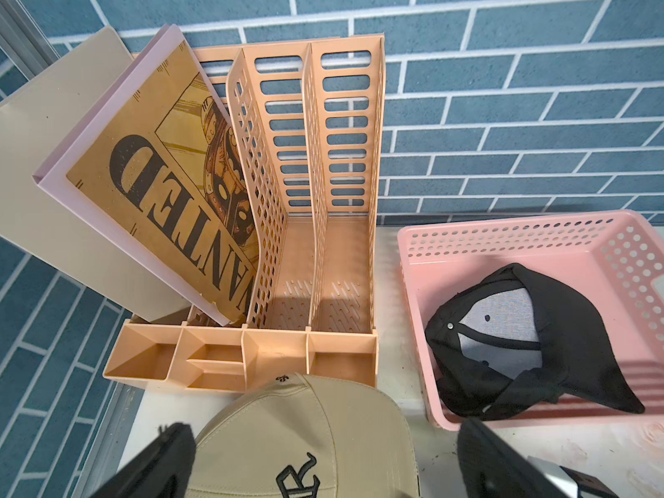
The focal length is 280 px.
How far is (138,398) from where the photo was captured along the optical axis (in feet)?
1.308

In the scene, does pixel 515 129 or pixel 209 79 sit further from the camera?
pixel 515 129

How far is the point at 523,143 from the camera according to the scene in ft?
1.375

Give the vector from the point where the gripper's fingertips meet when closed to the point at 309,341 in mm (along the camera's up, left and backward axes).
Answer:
(-48, 25, -236)

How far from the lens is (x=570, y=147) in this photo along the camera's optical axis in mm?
420

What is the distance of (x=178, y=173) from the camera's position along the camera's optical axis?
28.6 centimetres

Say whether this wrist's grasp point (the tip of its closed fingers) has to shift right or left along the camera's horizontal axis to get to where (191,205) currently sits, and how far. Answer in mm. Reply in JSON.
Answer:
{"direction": "left", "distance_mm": 149}

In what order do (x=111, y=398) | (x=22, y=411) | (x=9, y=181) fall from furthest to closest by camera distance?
1. (x=111, y=398)
2. (x=22, y=411)
3. (x=9, y=181)

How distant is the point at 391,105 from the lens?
0.386m

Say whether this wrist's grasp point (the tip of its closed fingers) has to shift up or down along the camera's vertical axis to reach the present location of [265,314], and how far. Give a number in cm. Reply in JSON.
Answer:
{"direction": "down", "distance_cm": 3.9}

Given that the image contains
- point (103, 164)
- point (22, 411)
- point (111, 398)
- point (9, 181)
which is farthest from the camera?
point (111, 398)

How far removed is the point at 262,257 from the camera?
15.92 inches

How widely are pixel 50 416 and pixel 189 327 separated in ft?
0.735

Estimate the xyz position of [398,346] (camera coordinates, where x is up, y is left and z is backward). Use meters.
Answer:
(-0.137, -0.098, -0.410)

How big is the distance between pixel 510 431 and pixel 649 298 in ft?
0.875

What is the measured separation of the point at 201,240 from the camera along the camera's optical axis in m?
0.309

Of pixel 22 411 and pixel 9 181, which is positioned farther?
pixel 22 411

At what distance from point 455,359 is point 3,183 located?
487 millimetres

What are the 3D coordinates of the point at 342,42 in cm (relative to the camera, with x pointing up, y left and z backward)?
(21.6, -1.1, -32.8)

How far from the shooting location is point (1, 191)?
23.3cm

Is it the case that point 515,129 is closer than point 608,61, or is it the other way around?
point 608,61

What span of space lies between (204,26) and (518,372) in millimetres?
553

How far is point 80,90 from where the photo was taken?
11.54 inches

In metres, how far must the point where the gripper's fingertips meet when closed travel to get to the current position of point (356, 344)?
0.264

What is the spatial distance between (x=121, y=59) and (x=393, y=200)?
42.2 cm

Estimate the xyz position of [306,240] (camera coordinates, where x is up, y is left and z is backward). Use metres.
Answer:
(0.011, 0.050, -0.524)

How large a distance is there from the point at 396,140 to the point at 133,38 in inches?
13.78
